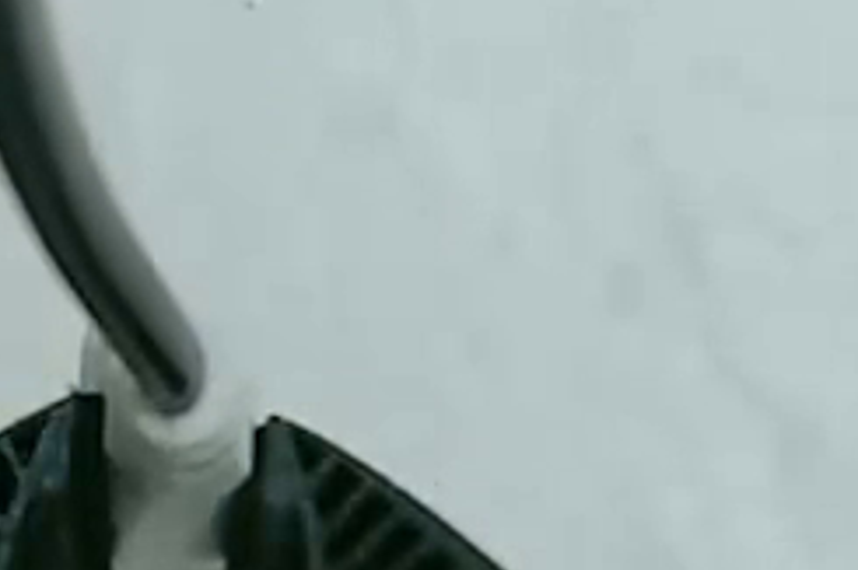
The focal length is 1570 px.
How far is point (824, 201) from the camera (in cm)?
23.4
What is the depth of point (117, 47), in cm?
26.4
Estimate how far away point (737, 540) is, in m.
0.208
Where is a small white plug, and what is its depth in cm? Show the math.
Pixel: (176, 463)
Edge pixels: (108, 469), (251, 454)
Apparent span = √((251 − 108)² + (469 − 454)²) = 144 px
Actual span ≈ 1.2 cm
Distance from the camera = focal length × actual span / apparent span = 1570 × 1.2 / 144 = 13.1 cm
